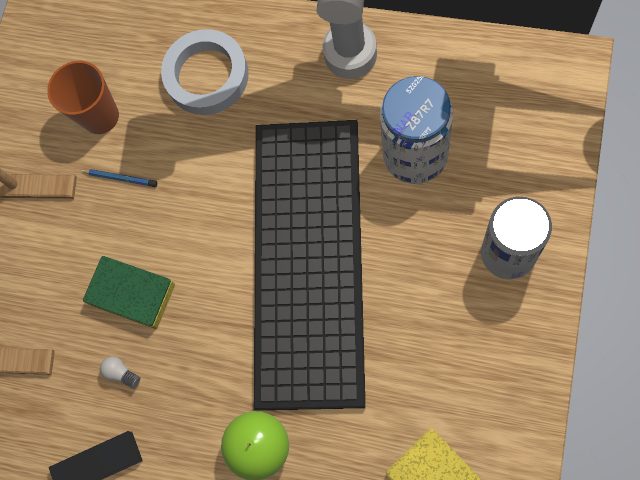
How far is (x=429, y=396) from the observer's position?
1.005m

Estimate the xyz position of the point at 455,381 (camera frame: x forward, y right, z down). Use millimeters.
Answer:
(1007, 157, 164)

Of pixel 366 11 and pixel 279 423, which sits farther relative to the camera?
pixel 366 11

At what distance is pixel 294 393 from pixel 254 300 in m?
0.123

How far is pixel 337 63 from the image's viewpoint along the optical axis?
1093 millimetres

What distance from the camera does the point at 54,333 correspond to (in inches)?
42.16

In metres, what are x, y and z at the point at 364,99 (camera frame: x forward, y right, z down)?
(1.113, 0.057, -0.180)

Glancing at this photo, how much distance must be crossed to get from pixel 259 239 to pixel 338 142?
6.17 inches

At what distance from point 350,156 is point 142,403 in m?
0.392

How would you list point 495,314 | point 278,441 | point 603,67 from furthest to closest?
point 603,67
point 495,314
point 278,441

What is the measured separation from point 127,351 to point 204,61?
393 mm

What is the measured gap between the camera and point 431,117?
940mm

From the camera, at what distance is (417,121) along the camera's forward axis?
941mm

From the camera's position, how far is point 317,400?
1.003 m

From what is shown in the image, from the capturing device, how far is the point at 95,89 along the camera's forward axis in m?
1.123

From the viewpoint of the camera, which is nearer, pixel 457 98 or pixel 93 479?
pixel 93 479

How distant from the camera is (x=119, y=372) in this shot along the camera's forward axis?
3.361 feet

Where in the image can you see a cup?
(80, 93)
